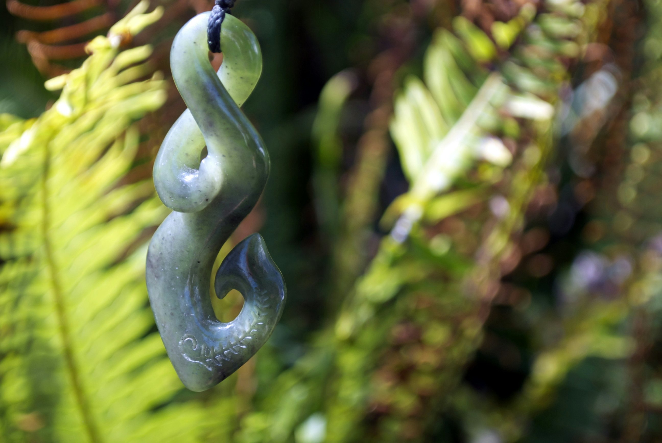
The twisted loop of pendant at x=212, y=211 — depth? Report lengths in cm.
13.7
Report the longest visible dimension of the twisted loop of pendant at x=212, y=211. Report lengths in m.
0.064
